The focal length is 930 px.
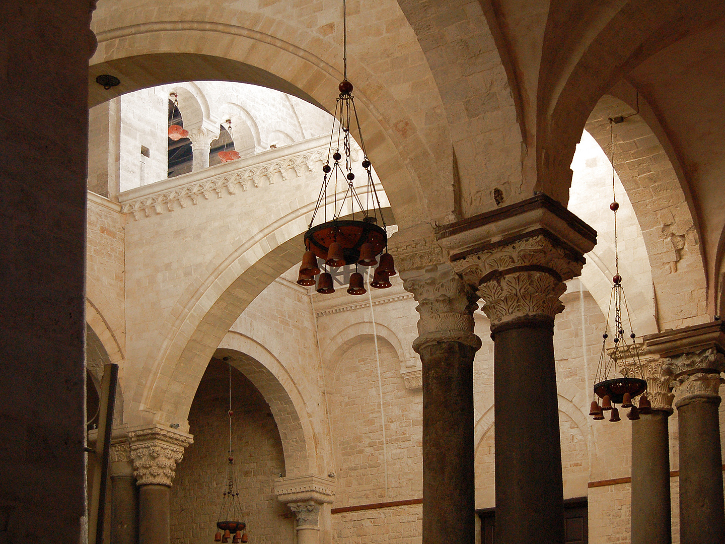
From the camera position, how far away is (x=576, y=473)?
46.0ft

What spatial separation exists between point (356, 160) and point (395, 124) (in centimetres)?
578

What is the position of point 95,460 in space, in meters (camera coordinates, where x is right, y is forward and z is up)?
(-0.76, 2.69, -0.54)

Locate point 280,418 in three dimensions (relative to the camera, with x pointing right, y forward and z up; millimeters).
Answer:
(-1395, 15851, -2480)

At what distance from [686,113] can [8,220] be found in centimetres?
773

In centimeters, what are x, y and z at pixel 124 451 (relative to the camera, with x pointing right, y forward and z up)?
(-314, 1238, -237)

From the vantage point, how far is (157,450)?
484 inches

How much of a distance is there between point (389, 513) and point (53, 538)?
1393cm

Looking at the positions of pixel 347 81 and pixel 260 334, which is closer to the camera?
pixel 347 81

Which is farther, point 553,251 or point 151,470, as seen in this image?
point 151,470

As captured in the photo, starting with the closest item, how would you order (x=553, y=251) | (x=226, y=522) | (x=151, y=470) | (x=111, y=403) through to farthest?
(x=111, y=403) → (x=553, y=251) → (x=151, y=470) → (x=226, y=522)

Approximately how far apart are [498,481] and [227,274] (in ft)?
25.2

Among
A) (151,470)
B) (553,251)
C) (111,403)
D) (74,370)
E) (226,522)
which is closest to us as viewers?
(74,370)

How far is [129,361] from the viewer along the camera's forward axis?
12932mm

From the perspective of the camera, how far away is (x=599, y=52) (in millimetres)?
6484

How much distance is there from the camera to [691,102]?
8542 millimetres

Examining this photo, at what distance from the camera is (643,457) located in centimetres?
855

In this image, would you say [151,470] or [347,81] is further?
[151,470]

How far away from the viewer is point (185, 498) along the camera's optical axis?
1700cm

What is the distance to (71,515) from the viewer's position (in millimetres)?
2029

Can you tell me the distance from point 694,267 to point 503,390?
4.00m

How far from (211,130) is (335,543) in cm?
910

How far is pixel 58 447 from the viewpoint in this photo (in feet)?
6.70
